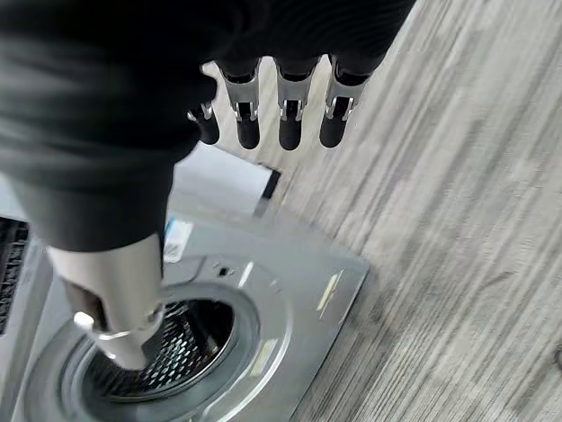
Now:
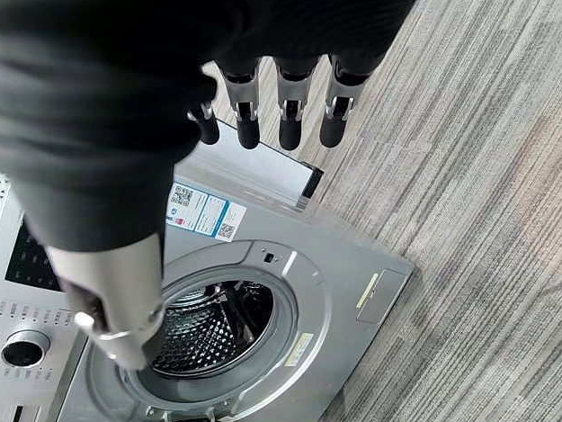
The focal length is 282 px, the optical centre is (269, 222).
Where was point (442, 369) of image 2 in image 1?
[401, 361]
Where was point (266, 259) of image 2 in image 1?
[220, 274]
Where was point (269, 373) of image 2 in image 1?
[234, 385]
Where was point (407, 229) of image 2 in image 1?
[362, 228]
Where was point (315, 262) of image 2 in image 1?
[273, 270]
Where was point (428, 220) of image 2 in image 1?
[380, 220]
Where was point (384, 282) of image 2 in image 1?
[343, 281]
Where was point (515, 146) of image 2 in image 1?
[454, 146]
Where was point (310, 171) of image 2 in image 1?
[268, 173]
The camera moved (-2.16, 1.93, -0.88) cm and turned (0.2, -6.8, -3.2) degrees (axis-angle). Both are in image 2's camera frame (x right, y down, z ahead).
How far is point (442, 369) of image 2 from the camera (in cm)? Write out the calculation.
Same point in image 1: (401, 361)
Lens distortion: small
Corrected for the turn = (401, 361) rotated by (-0.2, 6.8, 3.2) degrees = (436, 380)
Parallax in y = 380 - 369 = 11 px
Pixels from centre = 380 - 222 = 158 px
Depth = (focal length · move down - pixels from centre · move ahead) / parallax = (282 · 1.93 - 158 · (-0.88)) / 11 = (544.26 - (-139.04)) / 11 = 683.3 / 11 = 62.1 cm
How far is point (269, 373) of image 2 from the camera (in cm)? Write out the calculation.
Same point in image 1: (234, 385)
Lens distortion: small
Corrected for the turn = (234, 385) rotated by (-0.2, 6.8, 3.2) degrees = (259, 383)
Parallax in x = 259 - 269 = -10 px
Pixels from centre = 259 - 269 = -10 px
Depth = (focal length · move right - pixels from centre · move ahead) / parallax = (282 · (-2.16) - (-10) · (-0.88)) / (-10) = (-609.12 - 8.8) / (-10) = -617.92 / (-10) = 61.8 cm
